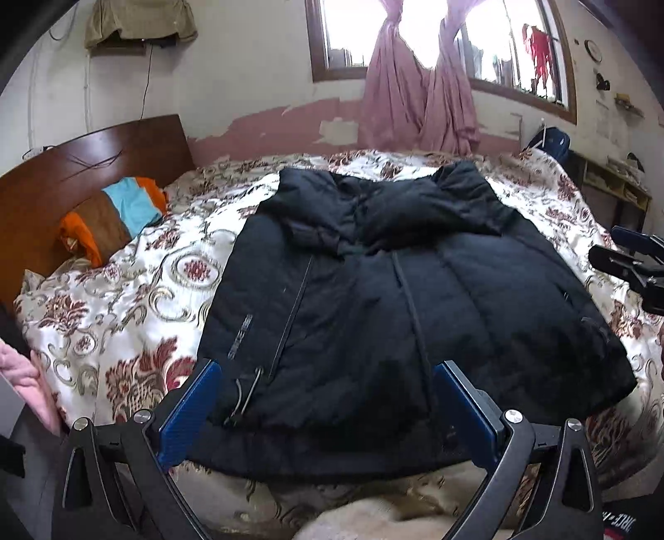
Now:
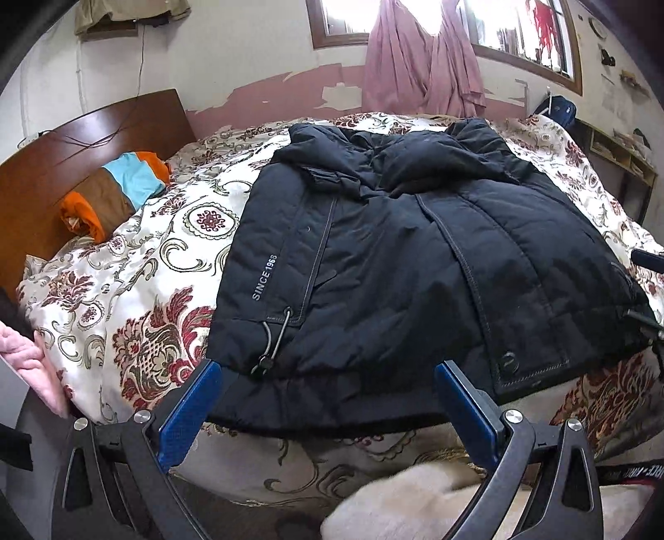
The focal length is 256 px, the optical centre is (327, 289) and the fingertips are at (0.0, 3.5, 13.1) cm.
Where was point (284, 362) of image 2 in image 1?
[251, 417]
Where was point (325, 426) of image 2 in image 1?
[284, 474]
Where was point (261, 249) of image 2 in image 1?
[238, 309]
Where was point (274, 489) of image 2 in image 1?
[243, 519]
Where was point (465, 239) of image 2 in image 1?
[428, 310]
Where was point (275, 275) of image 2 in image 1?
[249, 334]
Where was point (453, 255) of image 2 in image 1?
[411, 328]
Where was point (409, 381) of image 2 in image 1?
[357, 444]
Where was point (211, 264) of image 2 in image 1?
[195, 316]
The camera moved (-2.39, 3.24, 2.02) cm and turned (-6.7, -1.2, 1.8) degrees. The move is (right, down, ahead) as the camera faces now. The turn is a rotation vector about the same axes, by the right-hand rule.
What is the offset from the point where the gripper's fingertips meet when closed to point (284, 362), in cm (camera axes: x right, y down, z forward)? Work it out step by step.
Match in image 1: (251, 417)
Lens distortion: too large to triangulate
Depth ≈ 17.7 cm
Right of the camera ≈ -3.1 cm
Down from the camera ≈ 5.2 cm
Offset = (right, down, depth) - fingertips = (-3.1, 5.2, 17.7) - (0.0, 3.5, 13.1) = (-3.1, 1.7, 4.6) cm
Between the fingers? no
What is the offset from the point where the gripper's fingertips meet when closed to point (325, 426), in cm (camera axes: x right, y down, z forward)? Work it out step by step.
Match in image 1: (284, 474)
Lens distortion: too large to triangulate
Depth ≈ 14.9 cm
Right of the camera ≈ -0.1 cm
Down from the camera ≈ 8.9 cm
Offset = (right, down, depth) - fingertips = (-0.1, 8.9, 14.9) - (0.0, 3.5, 13.1) = (-0.1, 5.4, 1.8) cm
Between the fingers? no
